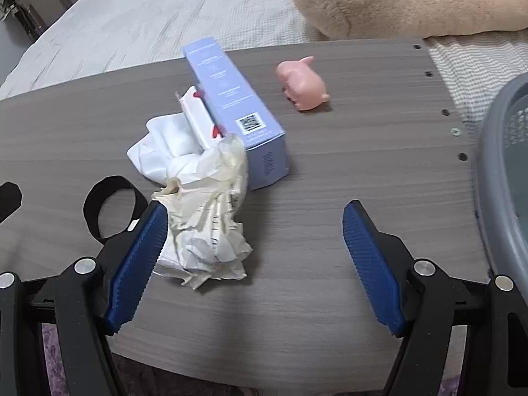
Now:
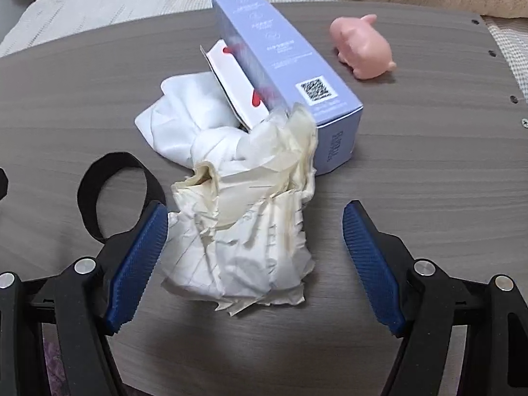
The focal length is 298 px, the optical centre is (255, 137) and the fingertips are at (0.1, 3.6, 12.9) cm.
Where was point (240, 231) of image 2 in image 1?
[193, 220]
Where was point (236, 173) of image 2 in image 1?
[191, 182]
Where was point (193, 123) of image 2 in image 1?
[169, 152]
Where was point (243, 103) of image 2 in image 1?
[206, 136]
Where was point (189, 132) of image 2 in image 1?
[166, 159]
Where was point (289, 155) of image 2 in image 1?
[230, 170]
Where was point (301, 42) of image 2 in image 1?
[245, 87]
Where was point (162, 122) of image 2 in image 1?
[147, 152]
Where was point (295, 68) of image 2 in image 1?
[237, 108]
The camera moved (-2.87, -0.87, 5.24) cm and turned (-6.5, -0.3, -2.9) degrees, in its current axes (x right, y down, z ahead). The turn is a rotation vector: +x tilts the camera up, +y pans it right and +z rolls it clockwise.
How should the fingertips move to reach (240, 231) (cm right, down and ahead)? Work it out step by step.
Match in image 1: (193, 220)
Lens distortion: small
Corrected for the turn = (193, 220) rotated by (6.5, 0.3, 2.9) degrees = (193, 181)
Shift in y = 181 - 231 = -50 px
Pixels from centre = 181 - 137 = 44 px
Depth = (focal length · move down - pixels from centre · move ahead) / shift = (298 · (-0.87) - 44 · 5.24) / (-50) = (-259.26 - 230.56) / (-50) = -489.82 / (-50) = 9.8 cm
Right of the camera = (x - centre x) · depth / focal length = (240 - 255) · 9.8 / 298 = -0.5 cm
Down from the camera = (y - centre y) · depth / focal length = (231 - 137) · 9.8 / 298 = 3.1 cm
Offset = (right, down, depth) - fingertips = (-0.5, 3.1, 9.8) - (0.1, 3.6, 12.9) = (-0.6, -0.5, -3.1) cm
Between the fingers? maybe
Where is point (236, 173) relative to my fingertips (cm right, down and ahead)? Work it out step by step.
Match in image 1: (191, 182)
Lens distortion: small
Corrected for the turn = (191, 182) rotated by (6.5, 0.3, 2.9) degrees = (192, 145)
Shift in x = 192 - 236 = -44 px
Pixels from centre = 192 - 255 = -63 px
Depth = (focal length · move right - pixels from centre · move ahead) / shift = (298 · (-2.87) - (-63) · 5.24) / (-44) = (-855.26 - (-330.12)) / (-44) = -525.14 / (-44) = 11.9 cm
Right of the camera = (x - centre x) · depth / focal length = (236 - 255) · 11.9 / 298 = -0.8 cm
Down from the camera = (y - centre y) · depth / focal length = (173 - 137) · 11.9 / 298 = 1.4 cm
Offset = (right, down, depth) - fingertips = (-0.8, 1.4, 11.9) - (0.1, 3.6, 12.9) = (-0.9, -2.2, -1.0) cm
Between the fingers? no
